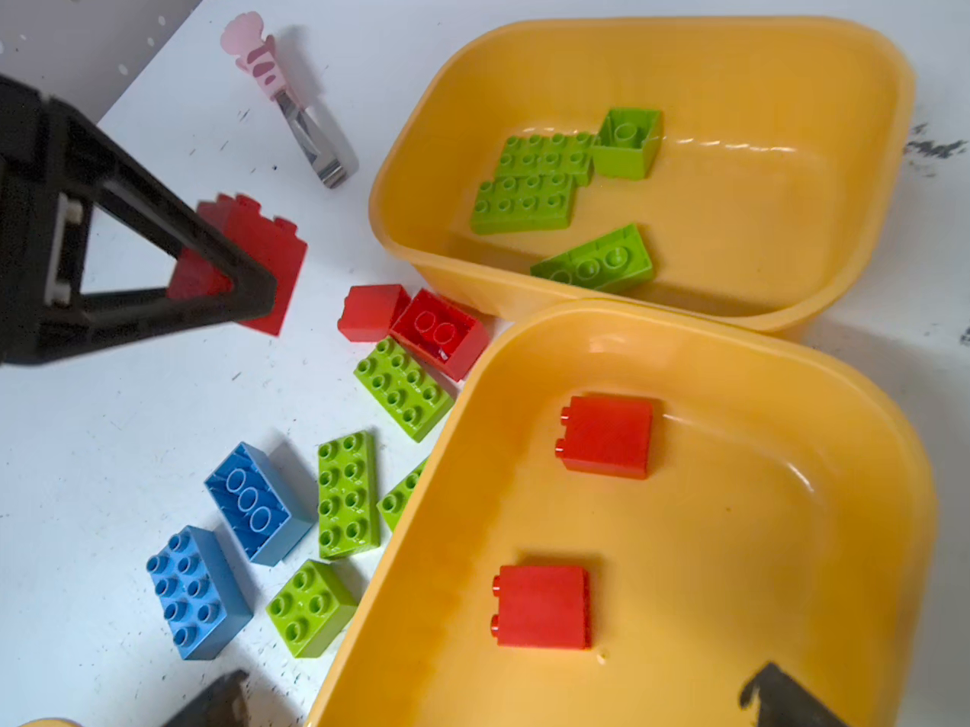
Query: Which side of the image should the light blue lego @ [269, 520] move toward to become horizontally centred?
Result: right
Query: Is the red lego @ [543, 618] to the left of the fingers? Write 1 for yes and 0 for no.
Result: 0
